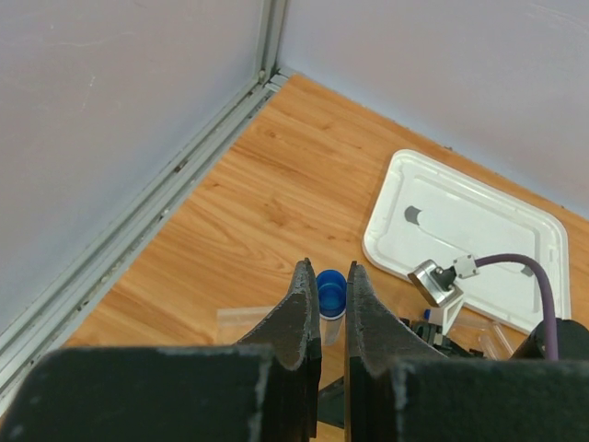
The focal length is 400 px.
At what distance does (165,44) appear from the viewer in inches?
17.34

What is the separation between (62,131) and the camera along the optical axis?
37.0 cm

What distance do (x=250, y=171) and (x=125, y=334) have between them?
24.5cm

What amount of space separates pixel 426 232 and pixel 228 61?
1.225 feet

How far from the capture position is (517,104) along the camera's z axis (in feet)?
1.819

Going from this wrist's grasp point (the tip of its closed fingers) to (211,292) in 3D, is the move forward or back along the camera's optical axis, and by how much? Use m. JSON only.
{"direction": "forward", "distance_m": 0.286}

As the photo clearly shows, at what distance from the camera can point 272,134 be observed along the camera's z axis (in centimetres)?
57.9

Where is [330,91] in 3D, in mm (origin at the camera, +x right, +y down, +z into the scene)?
(62, -216, 663)

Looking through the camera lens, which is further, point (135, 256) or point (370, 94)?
point (370, 94)

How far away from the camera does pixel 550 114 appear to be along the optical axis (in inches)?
21.35

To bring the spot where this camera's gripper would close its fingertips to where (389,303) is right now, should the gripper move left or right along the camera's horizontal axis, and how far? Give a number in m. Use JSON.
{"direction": "right", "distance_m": 0.098}

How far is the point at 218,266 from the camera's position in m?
0.452

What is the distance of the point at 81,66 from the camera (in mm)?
356

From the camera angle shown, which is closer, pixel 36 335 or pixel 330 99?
pixel 36 335

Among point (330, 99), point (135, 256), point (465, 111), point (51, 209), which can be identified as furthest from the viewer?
point (330, 99)

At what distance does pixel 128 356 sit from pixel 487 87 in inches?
25.11

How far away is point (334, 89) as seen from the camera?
0.667 m

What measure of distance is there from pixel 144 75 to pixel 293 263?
25.8 cm

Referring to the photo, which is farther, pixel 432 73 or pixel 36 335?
pixel 432 73

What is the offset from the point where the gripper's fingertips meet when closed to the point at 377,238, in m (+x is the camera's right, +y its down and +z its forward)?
(0.092, 0.004, 0.354)

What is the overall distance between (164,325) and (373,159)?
0.365m

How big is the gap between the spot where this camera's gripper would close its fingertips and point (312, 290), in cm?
3.8

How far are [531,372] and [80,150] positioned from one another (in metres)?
0.440

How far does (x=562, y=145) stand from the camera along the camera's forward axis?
22.24 inches

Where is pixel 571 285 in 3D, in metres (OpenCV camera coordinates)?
(0.399, 0.094, 0.528)

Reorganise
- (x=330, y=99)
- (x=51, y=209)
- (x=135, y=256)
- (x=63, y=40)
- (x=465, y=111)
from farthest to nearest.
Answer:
(x=330, y=99) → (x=465, y=111) → (x=135, y=256) → (x=51, y=209) → (x=63, y=40)

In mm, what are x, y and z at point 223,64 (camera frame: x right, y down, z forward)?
(-99, -220, 577)
